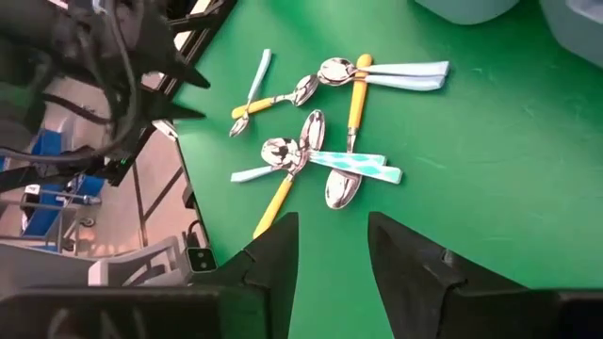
To be level with the spoon seen at x=306, y=86, the gripper must still advance thirty-two centimetres.
The Euclidean distance from the gripper fingertips to the orange handle seen at x=365, y=60 is thirty centimetres.
Lining the jaws up with the spoon seen at x=306, y=86 requires a translation of one centimetre to the left and two centimetres up.
In this image, the teal-and-white diamond handle seen at x=354, y=164 sits on the gripper's right.
The teal-and-white diamond handle seen at x=354, y=164 appears at a camera distance of thirty-three centimetres.
